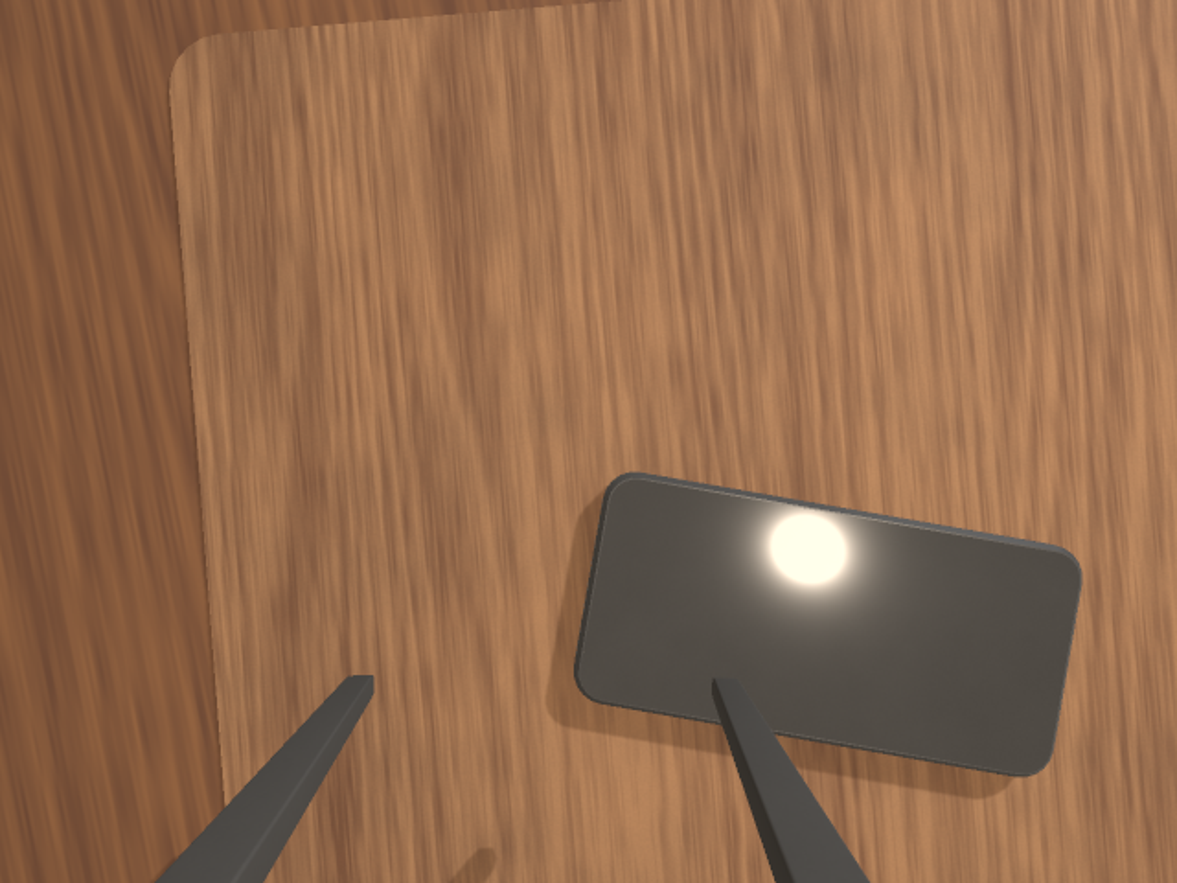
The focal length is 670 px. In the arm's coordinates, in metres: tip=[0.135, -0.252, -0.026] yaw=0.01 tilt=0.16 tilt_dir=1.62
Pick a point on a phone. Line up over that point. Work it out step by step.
Phone: pixel (830, 622)
Spot straight below the gripper: (554, 629)
Error right in the image ~ 0.083 m
Error up in the image ~ 0.005 m
Image right, in the arm's axes = (cos(yaw), sin(yaw)) = (cos(0.01), sin(0.01)) = (1.000, 0.010)
Image up, in the arm's axes = (-sin(yaw), cos(yaw)) = (-0.010, 1.000)
Move = error right * image right + error up * image up = 0.083 * (1.000, 0.010) + 0.005 * (-0.010, 1.000) = (0.083, 0.006) m
Goal = tip + move = (0.135, -0.252) + (0.083, 0.006) = (0.218, -0.246) m
Distance to move = sqrt(0.083**2 + 0.006**2) = 0.083 m
Lined up before moving (within 0.02 m)? 0.083 >= 0.02, so no
